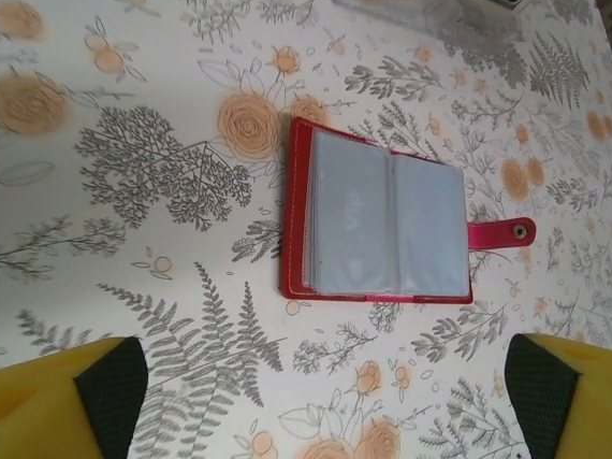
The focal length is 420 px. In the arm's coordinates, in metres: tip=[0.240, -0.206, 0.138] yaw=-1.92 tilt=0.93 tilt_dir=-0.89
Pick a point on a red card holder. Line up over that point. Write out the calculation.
Red card holder: at (512, 232)
Where the gripper would land: (173, 345)
Error right in the image ~ 0.234 m
Error up in the image ~ 0.073 m
Image right, in the arm's axes = (cos(yaw), sin(yaw)) = (cos(-1.92), sin(-1.92)) = (-0.342, -0.940)
Image up, in the arm's axes = (-sin(yaw), cos(yaw)) = (0.940, -0.342)
Move = error right * image right + error up * image up = 0.234 * (-0.342, -0.940) + 0.073 * (0.940, -0.342) = (-0.011, -0.245) m
New position = tip + move = (0.240, -0.206) + (-0.011, -0.245) = (0.229, -0.451) m
Distance to move = sqrt((-0.011)**2 + (-0.245)**2) = 0.245 m
Lined up before moving (within 0.02 m)? 0.245 >= 0.02, so no
